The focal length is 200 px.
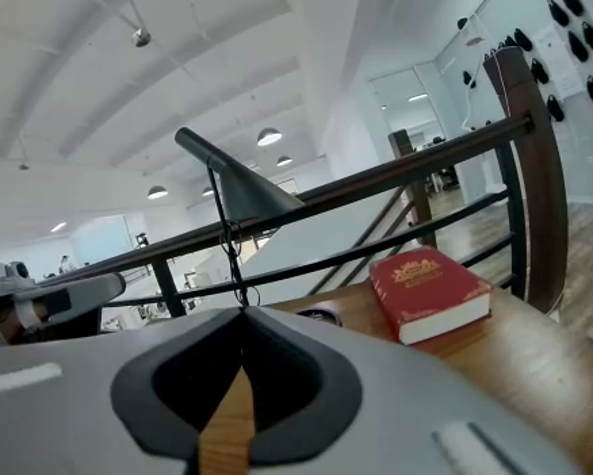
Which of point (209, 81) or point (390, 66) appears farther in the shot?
point (209, 81)

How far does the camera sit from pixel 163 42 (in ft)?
5.714

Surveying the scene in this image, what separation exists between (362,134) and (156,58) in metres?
3.598

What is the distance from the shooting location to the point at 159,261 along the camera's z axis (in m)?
0.745

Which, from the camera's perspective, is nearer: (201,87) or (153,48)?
(153,48)

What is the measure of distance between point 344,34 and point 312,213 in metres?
2.074

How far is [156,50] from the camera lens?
1801mm

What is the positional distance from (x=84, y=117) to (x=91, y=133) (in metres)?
0.634

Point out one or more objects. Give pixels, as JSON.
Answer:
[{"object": "red book", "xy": [431, 291]}]

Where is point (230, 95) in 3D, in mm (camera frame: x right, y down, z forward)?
(-1374, -3260, 3835)

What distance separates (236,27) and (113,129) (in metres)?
3.386

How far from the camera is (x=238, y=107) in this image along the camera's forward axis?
4426 mm

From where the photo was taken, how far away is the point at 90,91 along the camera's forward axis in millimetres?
1714

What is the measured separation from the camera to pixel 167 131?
4020 millimetres

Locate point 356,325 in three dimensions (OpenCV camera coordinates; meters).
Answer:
(0.138, 0.196, 0.459)

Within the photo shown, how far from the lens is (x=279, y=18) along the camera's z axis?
218.6 centimetres

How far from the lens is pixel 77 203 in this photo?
11.410ft

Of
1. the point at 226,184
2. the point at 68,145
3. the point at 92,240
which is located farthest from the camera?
the point at 92,240
